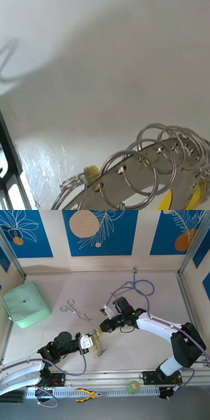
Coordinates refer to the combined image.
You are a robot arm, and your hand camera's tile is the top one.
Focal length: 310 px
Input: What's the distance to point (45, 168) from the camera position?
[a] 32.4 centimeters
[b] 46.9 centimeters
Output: [a]
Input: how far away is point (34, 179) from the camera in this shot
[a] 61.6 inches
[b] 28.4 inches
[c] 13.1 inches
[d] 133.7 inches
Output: [c]
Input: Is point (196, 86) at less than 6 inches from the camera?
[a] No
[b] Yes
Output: [a]
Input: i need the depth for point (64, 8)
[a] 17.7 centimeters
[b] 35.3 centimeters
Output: [b]
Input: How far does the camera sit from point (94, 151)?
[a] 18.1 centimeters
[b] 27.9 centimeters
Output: [b]
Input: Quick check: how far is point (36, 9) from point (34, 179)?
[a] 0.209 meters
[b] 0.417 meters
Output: [a]
